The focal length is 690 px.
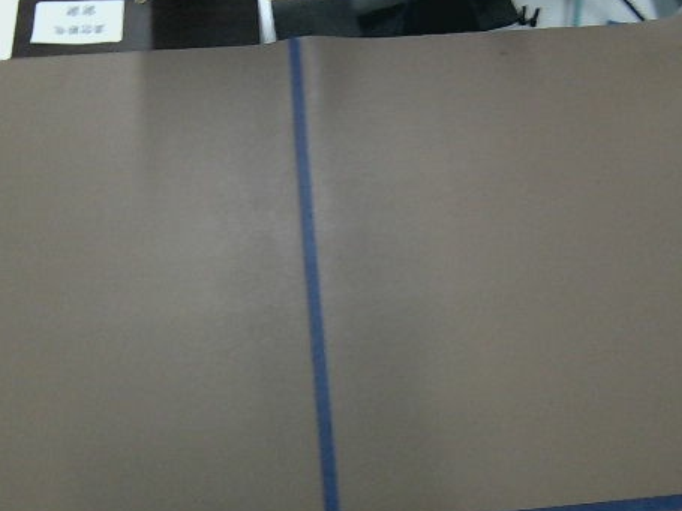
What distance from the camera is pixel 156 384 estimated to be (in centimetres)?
48.3

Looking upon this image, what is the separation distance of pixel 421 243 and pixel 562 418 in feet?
0.53

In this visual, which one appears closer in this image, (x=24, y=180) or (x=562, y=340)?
(x=562, y=340)

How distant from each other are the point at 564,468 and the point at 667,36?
397 mm

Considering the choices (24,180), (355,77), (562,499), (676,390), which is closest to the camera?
(562,499)

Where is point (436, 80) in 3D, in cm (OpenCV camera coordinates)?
(8.2, -15.0, 59.3)

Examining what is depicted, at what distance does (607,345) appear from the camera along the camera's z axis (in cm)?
50.0

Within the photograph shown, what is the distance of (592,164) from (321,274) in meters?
0.24

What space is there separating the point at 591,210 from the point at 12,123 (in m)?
0.47

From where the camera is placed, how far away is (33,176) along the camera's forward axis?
1.797 feet

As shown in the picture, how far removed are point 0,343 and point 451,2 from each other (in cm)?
51.7

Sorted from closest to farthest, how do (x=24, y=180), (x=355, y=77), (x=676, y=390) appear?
(x=676, y=390) < (x=24, y=180) < (x=355, y=77)

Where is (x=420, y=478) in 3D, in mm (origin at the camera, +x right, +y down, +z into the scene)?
(53, 149, 460)

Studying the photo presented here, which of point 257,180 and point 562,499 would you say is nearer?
point 562,499

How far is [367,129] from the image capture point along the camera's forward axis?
57.2 cm

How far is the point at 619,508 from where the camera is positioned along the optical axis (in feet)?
1.49

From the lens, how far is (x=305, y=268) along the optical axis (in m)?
0.52

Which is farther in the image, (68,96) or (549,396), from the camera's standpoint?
(68,96)

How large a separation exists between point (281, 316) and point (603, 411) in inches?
9.34

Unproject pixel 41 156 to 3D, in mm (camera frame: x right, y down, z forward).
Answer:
(-238, -79, 555)

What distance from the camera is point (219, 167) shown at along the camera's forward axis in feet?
1.82

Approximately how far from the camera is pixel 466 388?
485mm

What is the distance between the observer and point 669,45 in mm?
612
